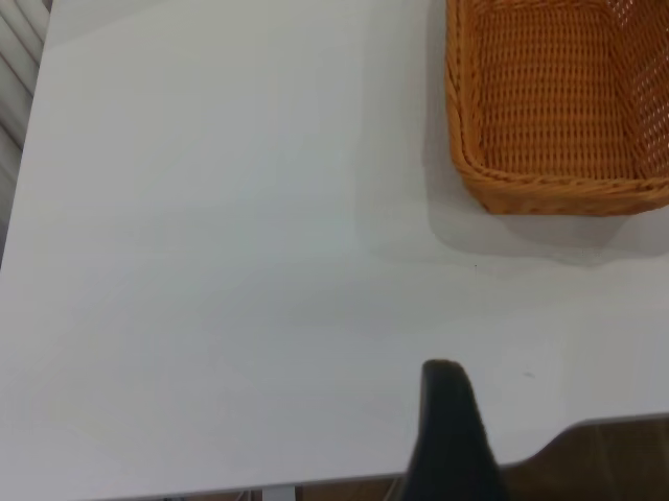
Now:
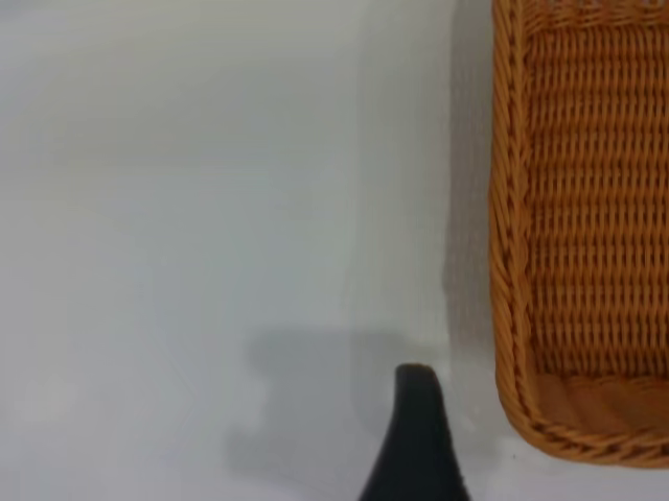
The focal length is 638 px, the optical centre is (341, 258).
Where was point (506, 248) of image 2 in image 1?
[456, 84]
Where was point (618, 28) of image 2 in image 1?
[537, 8]
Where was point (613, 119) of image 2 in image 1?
[536, 56]
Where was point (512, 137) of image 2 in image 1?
[459, 27]
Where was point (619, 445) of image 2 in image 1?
[531, 180]
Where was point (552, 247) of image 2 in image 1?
[497, 130]
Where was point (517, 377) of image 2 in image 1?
[463, 147]
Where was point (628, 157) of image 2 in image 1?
[548, 76]
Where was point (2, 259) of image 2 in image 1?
[110, 149]
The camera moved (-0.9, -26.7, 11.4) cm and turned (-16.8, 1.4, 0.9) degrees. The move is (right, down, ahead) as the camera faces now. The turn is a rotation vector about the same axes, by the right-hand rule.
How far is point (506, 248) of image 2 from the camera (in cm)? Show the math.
Same point in image 1: (456, 84)
Lens distortion: small
With the camera's turn undone = (456, 84) rotated by (16.8, -1.4, -0.9) degrees = (450, -142)
Shift in y = -142 - 248 = -390 px
Pixels from centre = -142 - 258 = -400 px
Depth = (focal length × move down - pixels from centre × move ahead) / shift = (638 × (-26.7) - (-400) × 11.4) / (-390) = (-17034.6 - (-4560)) / (-390) = -12474.6 / (-390) = 32.0 cm
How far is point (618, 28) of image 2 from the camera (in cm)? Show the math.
Same point in image 1: (537, 8)
Lens distortion: small
With the camera's turn undone = (537, 8) rotated by (16.8, -1.4, -0.9) degrees = (548, -244)
Shift in y = -244 - 28 = -272 px
Pixels from centre = -244 - 258 = -502 px
Depth = (focal length × move down - pixels from centre × move ahead) / shift = (638 × (-26.7) - (-502) × 11.4) / (-272) = (-17034.6 - (-5722.8)) / (-272) = -11311.8 / (-272) = 41.6 cm
